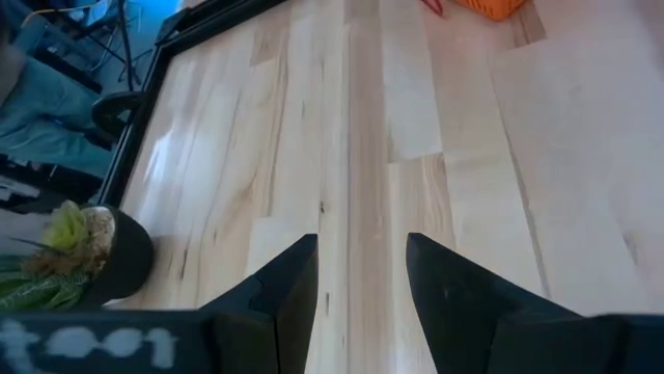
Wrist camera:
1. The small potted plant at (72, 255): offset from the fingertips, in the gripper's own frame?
0.234 meters to the left, 0.093 meters down, 0.150 meters forward
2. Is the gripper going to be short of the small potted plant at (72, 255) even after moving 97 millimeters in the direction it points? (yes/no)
yes
